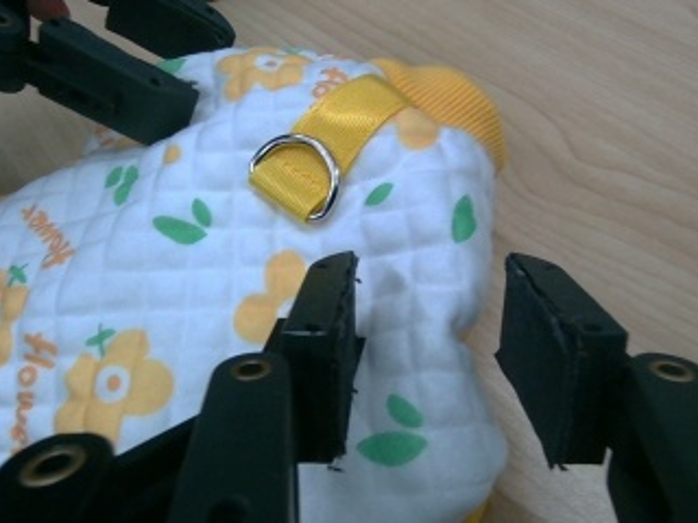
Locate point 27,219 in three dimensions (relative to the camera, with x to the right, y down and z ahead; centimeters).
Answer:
(-9.4, -1.2, 14.6)

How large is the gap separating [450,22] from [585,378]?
0.733ft

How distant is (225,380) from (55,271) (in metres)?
0.089

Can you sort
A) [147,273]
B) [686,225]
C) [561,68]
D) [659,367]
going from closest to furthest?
[659,367]
[147,273]
[686,225]
[561,68]

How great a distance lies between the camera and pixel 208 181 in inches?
4.98

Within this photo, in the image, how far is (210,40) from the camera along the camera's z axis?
16.7 centimetres

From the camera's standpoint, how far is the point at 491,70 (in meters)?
0.212

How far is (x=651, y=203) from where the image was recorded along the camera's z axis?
159 millimetres

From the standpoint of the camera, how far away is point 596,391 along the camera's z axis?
0.063m

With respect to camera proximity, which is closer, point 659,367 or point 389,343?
point 659,367

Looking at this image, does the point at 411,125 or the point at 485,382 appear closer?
the point at 411,125

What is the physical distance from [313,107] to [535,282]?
76 millimetres

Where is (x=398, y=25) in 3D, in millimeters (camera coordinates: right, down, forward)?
(26, -123, 244)

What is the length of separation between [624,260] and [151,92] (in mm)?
153

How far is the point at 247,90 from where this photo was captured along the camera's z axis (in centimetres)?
13.4

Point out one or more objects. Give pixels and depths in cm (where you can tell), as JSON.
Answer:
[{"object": "yellow strap", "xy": [337, 125], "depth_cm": 12.1}, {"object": "metal ring", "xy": [297, 173]}]

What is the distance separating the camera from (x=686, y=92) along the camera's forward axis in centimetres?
18.2

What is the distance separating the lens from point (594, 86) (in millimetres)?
194
